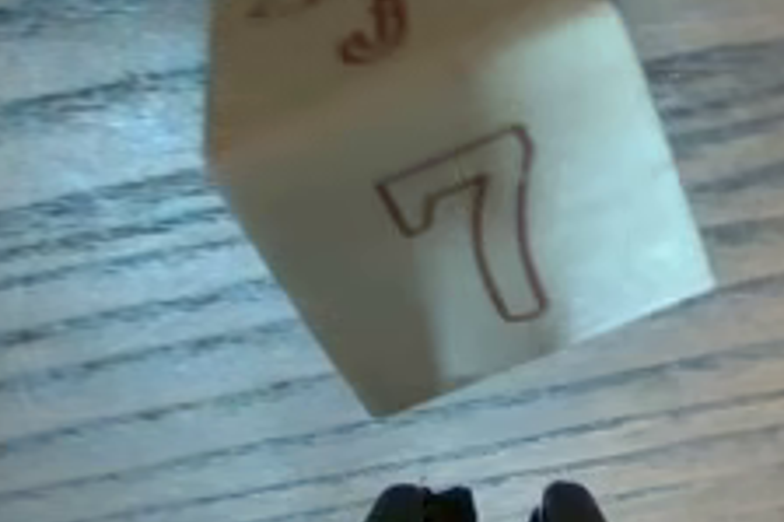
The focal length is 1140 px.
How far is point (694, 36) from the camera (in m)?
0.112
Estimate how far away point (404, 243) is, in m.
0.082
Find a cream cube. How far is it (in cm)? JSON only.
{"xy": [435, 138], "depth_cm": 7.9}
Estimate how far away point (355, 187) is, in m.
0.080
